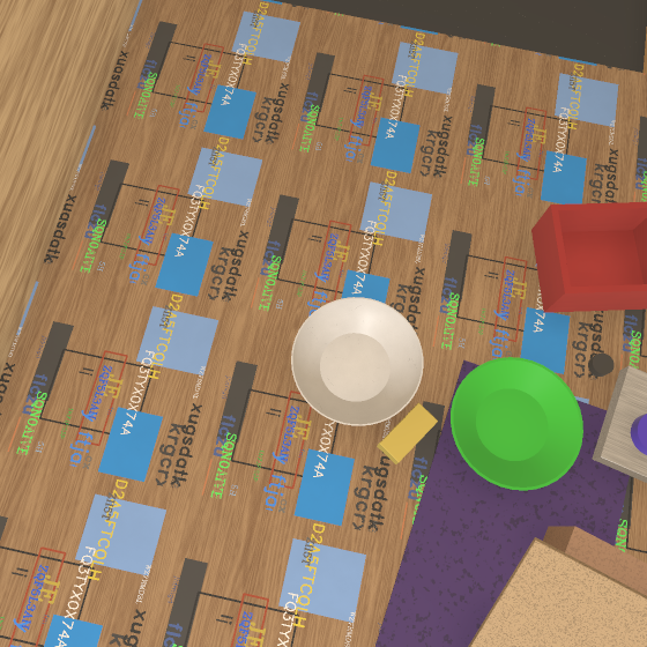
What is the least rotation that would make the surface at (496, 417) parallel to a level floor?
0°
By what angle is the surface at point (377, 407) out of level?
43°
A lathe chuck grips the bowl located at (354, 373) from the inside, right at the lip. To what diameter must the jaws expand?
14 centimetres
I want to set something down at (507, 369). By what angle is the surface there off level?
32°
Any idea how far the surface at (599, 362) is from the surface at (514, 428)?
12 centimetres
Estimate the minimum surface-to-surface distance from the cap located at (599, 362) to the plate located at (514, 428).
4 centimetres
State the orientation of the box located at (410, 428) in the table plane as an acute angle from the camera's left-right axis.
45°
